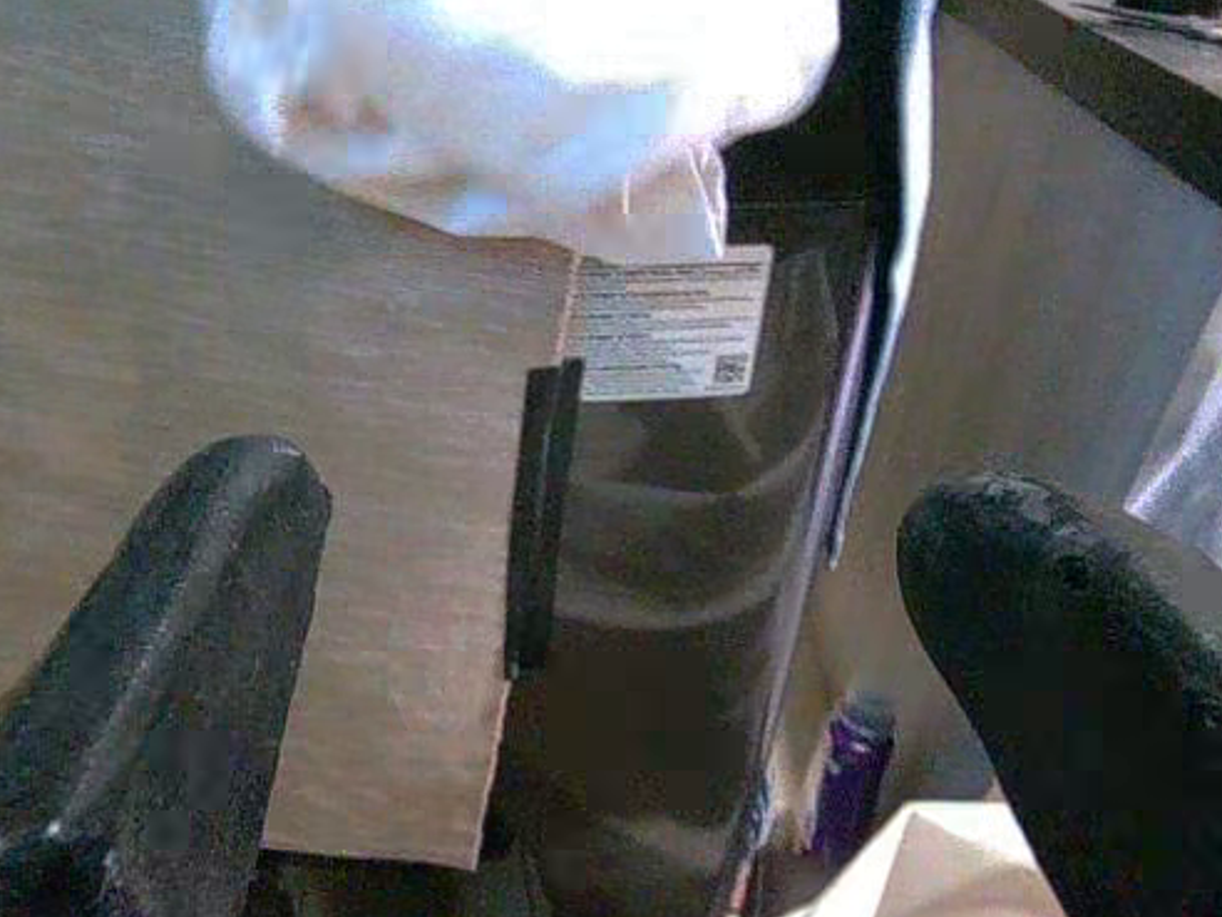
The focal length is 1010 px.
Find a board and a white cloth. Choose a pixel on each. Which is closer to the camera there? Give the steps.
Board: at (100, 351), depth ≈ 30.0 cm
White cloth: at (522, 28), depth ≈ 21.4 cm
Depths: 21.4 < 30.0
Closer to the camera: white cloth
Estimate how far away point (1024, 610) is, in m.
0.085
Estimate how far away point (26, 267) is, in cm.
28.8
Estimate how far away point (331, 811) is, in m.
0.407
